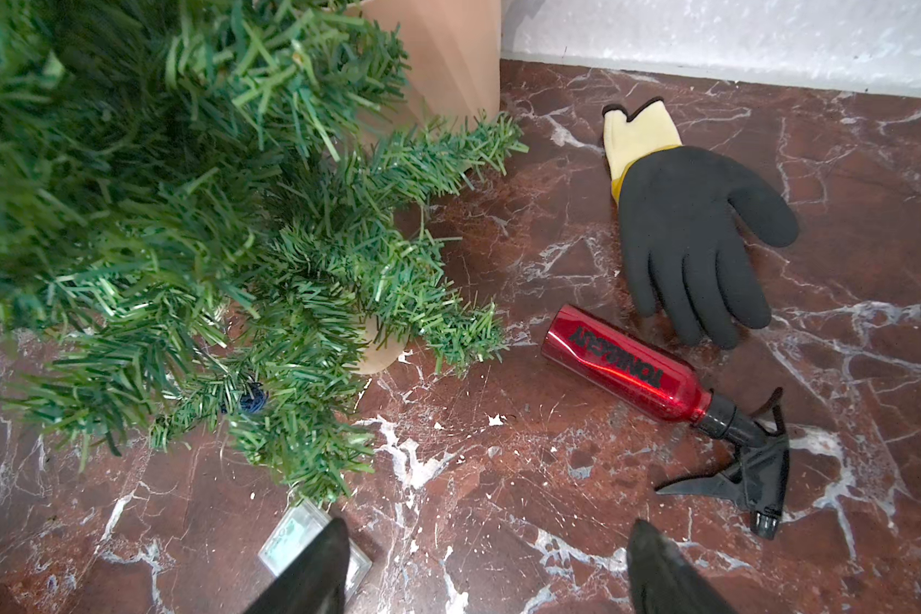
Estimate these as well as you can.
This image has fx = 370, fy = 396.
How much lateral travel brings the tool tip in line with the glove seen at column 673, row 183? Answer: right: 16.5 cm
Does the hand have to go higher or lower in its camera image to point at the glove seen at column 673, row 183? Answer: up
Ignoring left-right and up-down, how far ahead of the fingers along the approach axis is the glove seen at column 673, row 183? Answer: 28.4 cm
